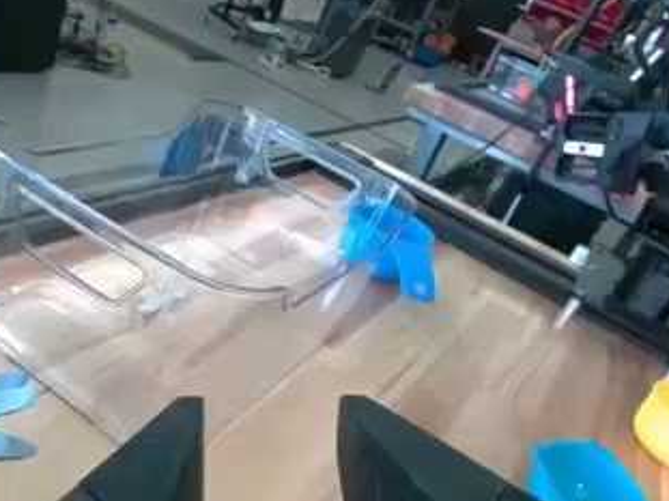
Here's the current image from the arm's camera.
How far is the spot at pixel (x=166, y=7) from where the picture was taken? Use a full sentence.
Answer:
From the lens, the spot at pixel (x=166, y=7) is about 14.5 ft away.
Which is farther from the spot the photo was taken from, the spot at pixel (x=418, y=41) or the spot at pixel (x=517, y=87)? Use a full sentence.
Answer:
Between the spot at pixel (x=418, y=41) and the spot at pixel (x=517, y=87), the more distant from the lens is the spot at pixel (x=418, y=41).
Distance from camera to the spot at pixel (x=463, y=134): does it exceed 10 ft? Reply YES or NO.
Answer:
NO
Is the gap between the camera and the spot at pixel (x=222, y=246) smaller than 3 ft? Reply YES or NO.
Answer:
YES
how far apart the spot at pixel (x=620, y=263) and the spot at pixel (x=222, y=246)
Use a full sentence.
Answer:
The Euclidean distance from the spot at pixel (x=620, y=263) to the spot at pixel (x=222, y=246) measures 1.4 ft.
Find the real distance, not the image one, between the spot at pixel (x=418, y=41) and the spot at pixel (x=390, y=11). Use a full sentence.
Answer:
In the real scene, the spot at pixel (x=418, y=41) and the spot at pixel (x=390, y=11) are separated by 0.8 ft, point to point.
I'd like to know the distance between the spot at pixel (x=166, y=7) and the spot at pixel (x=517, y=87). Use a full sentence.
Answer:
The vector from the spot at pixel (x=166, y=7) to the spot at pixel (x=517, y=87) has a length of 10.1 ft.
